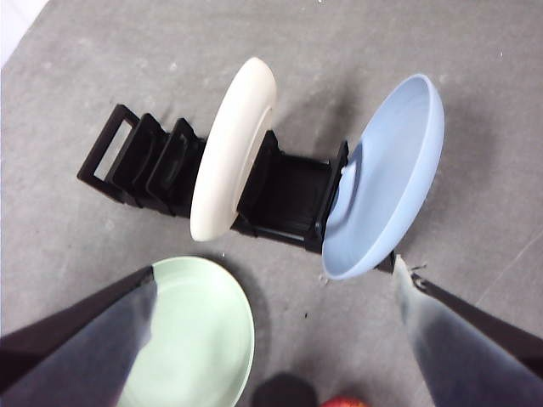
### I'm wondering how far the surface at [471, 360] is from the surface at [381, 291].
About 32.5 centimetres apart.

### I'm wondering how far the surface at [257, 360] is from the surface at [356, 206].
About 20.1 centimetres apart.

### I'm wondering how far the surface at [506, 61] is from the surface at [19, 285].
About 71.4 centimetres apart.

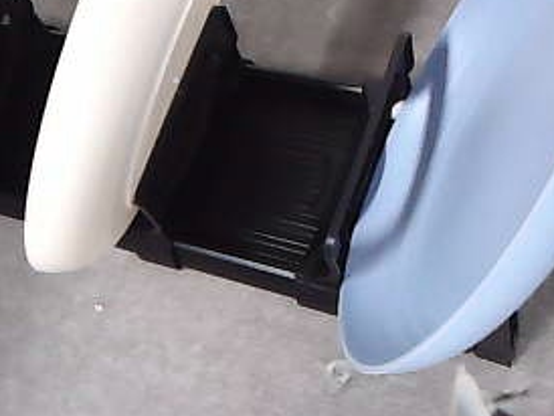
### I'm wondering how far the surface at [286, 55] is from the surface at [548, 77].
About 17.5 centimetres apart.

### I'm wondering how far the surface at [150, 128] is from the surface at [407, 263].
About 13.2 centimetres apart.

### I'm wondering how far the surface at [110, 128] is from the surface at [102, 390].
About 18.0 centimetres apart.

